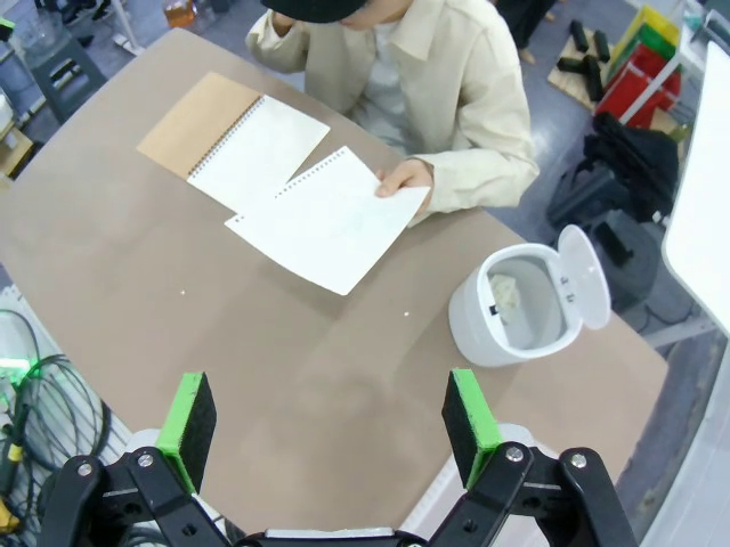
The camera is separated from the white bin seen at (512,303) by 23 inches.
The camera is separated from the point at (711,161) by 29 inches.
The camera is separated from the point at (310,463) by 20 inches.
